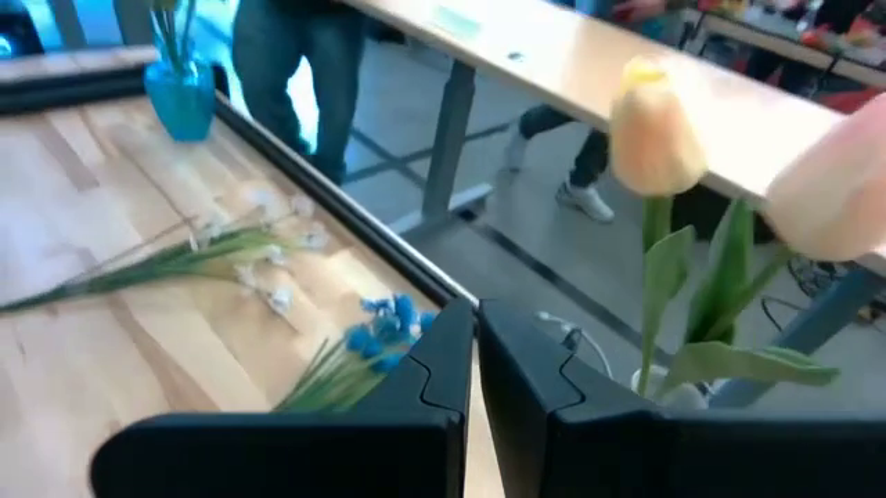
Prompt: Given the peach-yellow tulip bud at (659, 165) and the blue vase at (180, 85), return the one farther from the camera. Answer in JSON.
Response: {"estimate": "blue vase"}

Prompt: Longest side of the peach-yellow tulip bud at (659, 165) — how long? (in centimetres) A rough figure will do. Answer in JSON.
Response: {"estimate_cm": 4}

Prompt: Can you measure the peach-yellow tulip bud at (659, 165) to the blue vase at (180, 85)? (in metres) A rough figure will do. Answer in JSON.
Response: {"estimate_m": 0.60}

